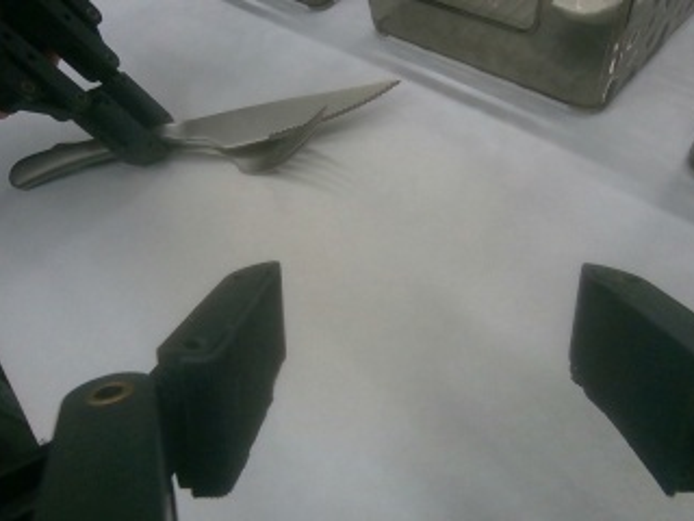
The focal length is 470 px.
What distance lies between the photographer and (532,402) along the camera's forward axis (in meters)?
0.153

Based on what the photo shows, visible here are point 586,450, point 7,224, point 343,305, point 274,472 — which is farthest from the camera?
point 7,224

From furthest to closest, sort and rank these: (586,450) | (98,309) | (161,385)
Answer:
(98,309)
(586,450)
(161,385)

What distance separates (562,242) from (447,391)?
76 millimetres

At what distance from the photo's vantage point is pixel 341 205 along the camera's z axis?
0.221m

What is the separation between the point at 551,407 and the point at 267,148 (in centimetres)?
18.0

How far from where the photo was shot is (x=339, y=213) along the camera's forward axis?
0.218 m

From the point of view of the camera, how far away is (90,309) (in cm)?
22.6

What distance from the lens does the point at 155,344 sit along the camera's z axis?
20.6 cm

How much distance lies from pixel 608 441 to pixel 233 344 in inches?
5.05

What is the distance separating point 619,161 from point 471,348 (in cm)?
10.7

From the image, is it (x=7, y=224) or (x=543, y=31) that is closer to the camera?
(x=543, y=31)

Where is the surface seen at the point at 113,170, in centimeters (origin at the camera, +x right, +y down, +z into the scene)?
(-13.1, -5.1, 27.7)

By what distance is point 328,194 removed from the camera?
0.744 ft

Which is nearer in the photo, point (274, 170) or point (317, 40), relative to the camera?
point (274, 170)

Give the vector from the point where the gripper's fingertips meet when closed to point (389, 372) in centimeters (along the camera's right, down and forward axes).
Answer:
(-0.2, 3.4, 6.1)

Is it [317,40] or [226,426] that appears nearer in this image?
[226,426]

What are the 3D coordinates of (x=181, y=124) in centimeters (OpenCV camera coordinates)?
(-8.8, -7.2, 25.8)

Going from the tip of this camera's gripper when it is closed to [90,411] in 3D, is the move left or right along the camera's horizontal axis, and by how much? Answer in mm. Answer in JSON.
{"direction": "left", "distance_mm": 51}

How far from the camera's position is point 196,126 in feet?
0.835

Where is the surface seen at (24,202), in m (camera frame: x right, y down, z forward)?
(-0.182, -0.033, 0.282)

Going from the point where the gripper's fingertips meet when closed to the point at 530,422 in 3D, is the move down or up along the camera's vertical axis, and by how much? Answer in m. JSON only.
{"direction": "down", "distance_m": 0.046}

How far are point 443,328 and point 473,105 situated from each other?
0.403ft

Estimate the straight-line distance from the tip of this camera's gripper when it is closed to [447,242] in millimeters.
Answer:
89

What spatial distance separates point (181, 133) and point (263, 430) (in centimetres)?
16.4

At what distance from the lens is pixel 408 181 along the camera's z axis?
21.8 centimetres

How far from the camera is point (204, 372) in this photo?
0.219 feet
